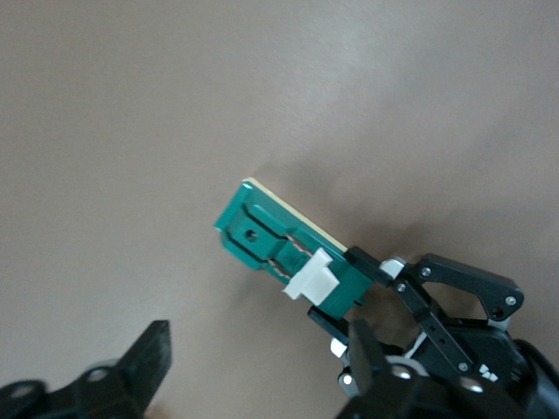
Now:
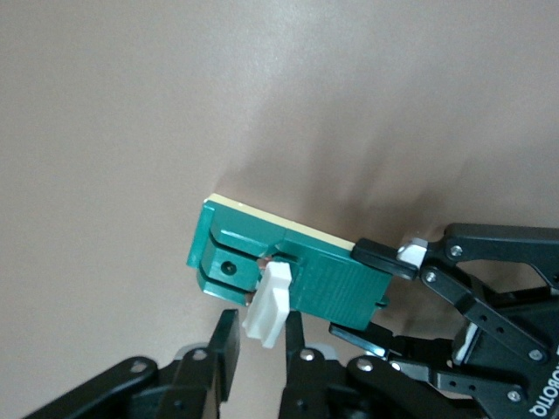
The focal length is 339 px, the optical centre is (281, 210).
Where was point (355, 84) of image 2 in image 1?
[387, 126]
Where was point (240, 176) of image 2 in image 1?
[276, 170]
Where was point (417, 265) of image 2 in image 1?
[393, 276]
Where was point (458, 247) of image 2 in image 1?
[428, 269]
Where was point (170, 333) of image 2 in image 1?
[176, 281]
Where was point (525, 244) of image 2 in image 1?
[477, 280]
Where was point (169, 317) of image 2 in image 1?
[179, 267]
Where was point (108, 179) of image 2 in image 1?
[170, 140]
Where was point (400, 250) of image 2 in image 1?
[383, 262]
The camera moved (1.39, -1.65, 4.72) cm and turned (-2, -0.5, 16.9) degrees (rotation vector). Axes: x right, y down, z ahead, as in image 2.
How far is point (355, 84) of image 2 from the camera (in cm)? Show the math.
In image 1: (387, 126)
Lens distortion: small
Without the rotation = (387, 126) rotated by (2, 0.5, -16.9) degrees = (360, 85)
Parallax in x = 360 − 355 = 5 px, too small to triangulate
Depth ≈ 19.2 cm
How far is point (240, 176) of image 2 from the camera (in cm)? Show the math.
In image 1: (276, 170)
Lens distortion: small
Without the rotation = (276, 170) rotated by (2, 0.5, -16.9) degrees = (266, 161)
Parallax in x = 266 − 240 = 26 px
Pixels from centre = 266 − 281 = -15 px
Depth = (focal length × move right − pixels from centre × move ahead) ÷ parallax = (339 × 1.39 − (-15) × 4.72) ÷ 26 = (471.21 − (-70.8)) ÷ 26 = 542.01 ÷ 26 = 20.8 cm
